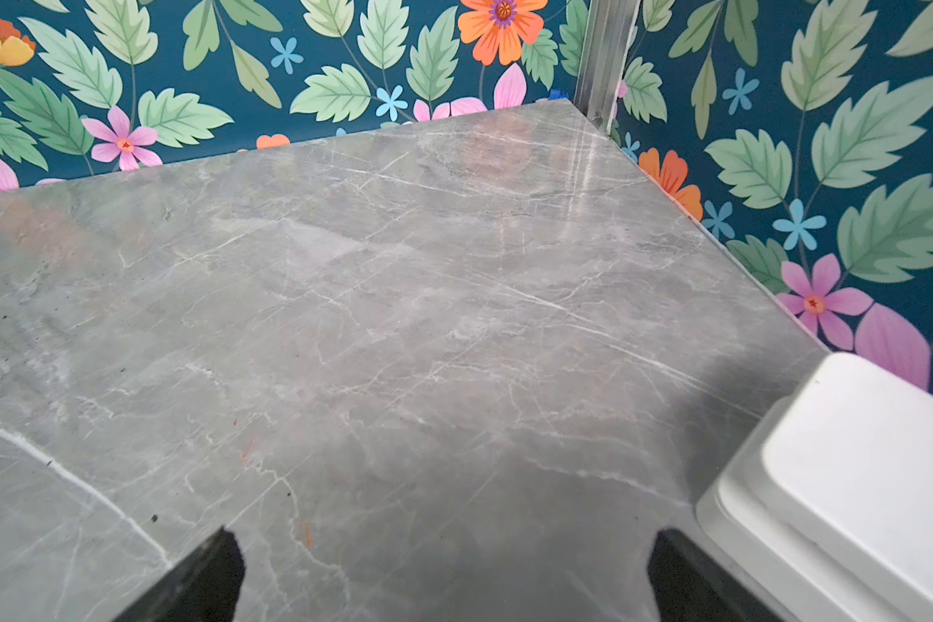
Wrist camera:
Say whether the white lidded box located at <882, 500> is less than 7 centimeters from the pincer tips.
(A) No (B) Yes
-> (A) No
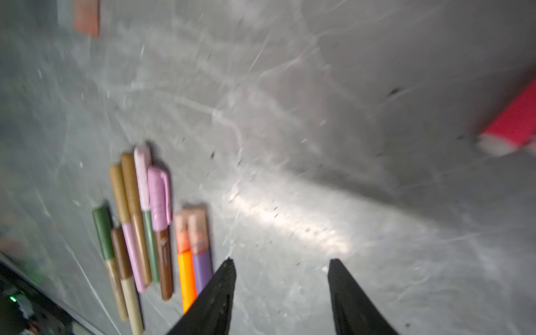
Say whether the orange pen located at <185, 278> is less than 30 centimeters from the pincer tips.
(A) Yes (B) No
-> (A) Yes
